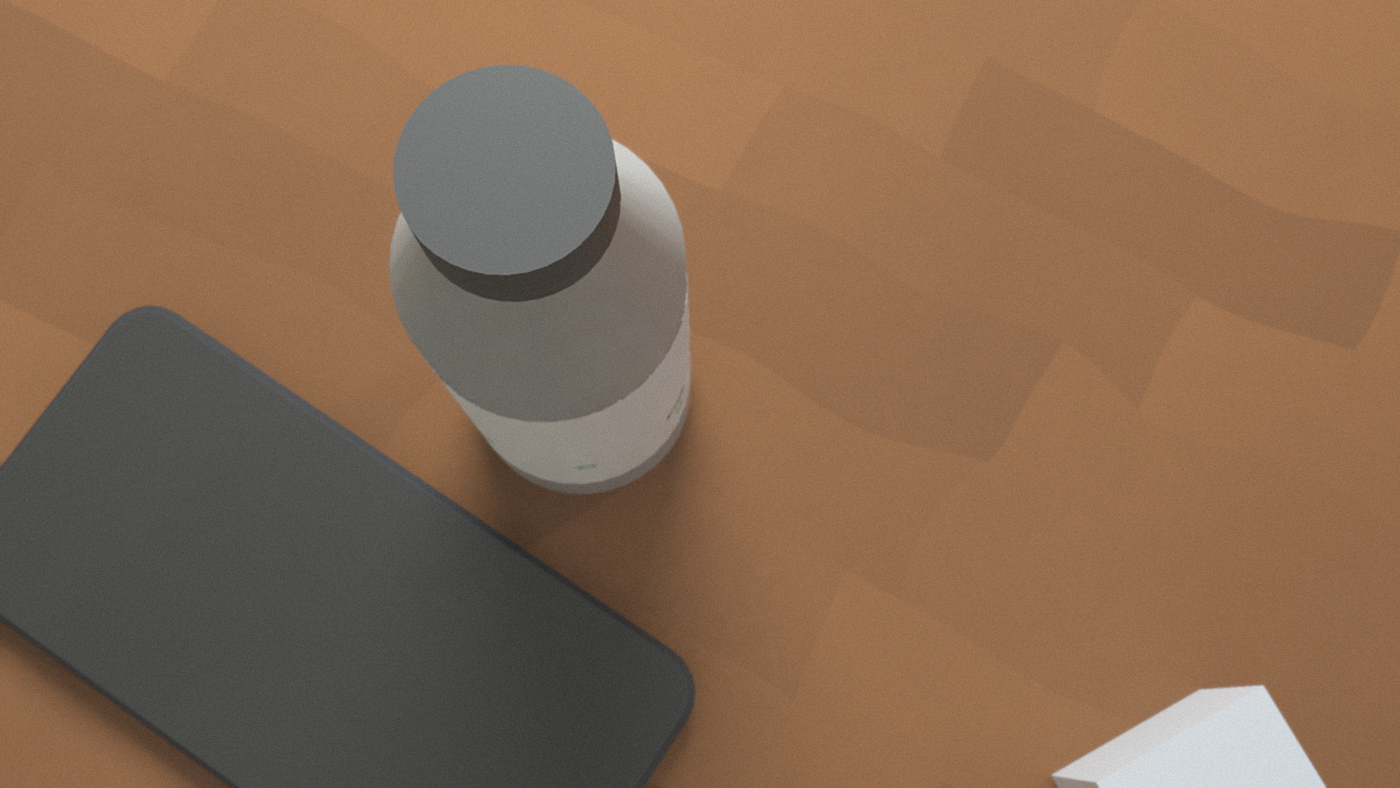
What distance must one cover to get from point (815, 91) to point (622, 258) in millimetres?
142

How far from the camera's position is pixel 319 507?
319 millimetres

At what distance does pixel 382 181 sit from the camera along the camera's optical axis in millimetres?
343

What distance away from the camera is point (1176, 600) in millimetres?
322

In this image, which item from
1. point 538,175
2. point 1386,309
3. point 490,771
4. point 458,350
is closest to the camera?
point 538,175

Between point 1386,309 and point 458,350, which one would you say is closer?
point 458,350

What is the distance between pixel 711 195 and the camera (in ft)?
1.123

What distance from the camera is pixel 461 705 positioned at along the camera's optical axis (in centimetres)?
31.0

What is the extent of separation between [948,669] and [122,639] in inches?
6.86

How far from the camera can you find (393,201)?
13.47 inches

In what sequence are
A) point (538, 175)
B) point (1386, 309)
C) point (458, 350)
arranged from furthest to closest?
point (1386, 309), point (458, 350), point (538, 175)

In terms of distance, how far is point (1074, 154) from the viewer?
0.344 metres

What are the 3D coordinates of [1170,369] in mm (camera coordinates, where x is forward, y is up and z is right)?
(333, 5, 105)

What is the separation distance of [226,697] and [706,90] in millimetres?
171

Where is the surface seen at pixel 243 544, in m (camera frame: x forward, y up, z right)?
(0.317, -0.032, -0.097)

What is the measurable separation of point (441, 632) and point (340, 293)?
0.081 metres

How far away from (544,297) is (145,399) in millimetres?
148

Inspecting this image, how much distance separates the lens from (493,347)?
0.736 feet

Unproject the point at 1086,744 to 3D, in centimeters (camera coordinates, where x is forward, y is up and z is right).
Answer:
(31.6, -7.4, 8.2)

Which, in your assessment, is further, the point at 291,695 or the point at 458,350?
the point at 291,695

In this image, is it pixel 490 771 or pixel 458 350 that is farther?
pixel 490 771

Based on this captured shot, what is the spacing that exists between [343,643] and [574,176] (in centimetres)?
15.0

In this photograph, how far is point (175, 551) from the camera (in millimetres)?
317
